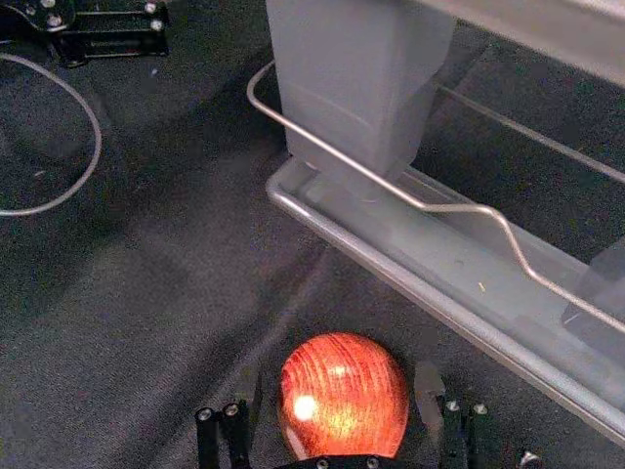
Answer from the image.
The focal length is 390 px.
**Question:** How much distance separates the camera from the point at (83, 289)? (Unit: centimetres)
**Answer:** 22.3 centimetres, roughly.

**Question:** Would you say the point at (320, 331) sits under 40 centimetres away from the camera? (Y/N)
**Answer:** Y

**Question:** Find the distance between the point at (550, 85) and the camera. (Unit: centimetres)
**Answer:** The point at (550, 85) sits about 29.4 centimetres away.

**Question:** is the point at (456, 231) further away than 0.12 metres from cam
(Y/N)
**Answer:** Y

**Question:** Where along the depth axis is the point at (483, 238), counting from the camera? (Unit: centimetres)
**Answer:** Looks like 22.2 centimetres.

